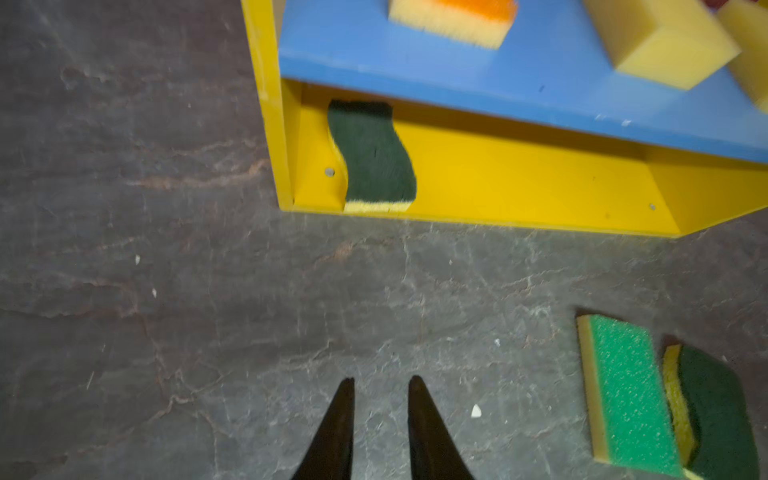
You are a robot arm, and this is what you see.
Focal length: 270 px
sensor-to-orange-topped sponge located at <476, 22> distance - 15.0 cm
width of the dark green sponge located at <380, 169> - 6.1 cm
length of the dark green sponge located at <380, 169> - 11.1 cm
